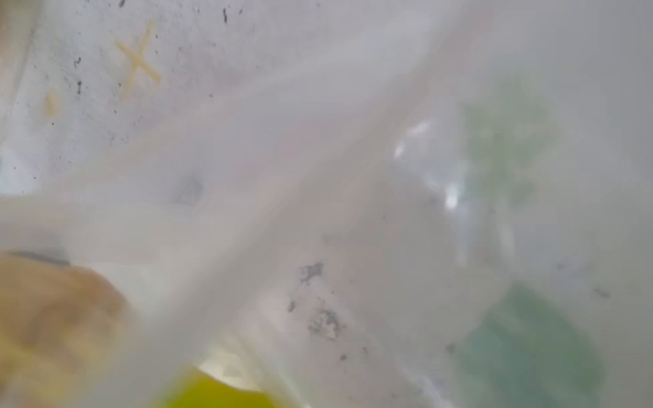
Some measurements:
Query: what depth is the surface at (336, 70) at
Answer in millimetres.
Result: I'd estimate 141mm.
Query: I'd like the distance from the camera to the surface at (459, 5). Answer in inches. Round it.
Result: 5in, roughly.
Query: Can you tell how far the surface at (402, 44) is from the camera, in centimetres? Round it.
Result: I'd say 13cm.
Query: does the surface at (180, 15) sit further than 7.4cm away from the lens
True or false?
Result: True
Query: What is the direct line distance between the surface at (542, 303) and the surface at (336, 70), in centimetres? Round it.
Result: Around 8cm.
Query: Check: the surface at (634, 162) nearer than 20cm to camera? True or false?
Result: True
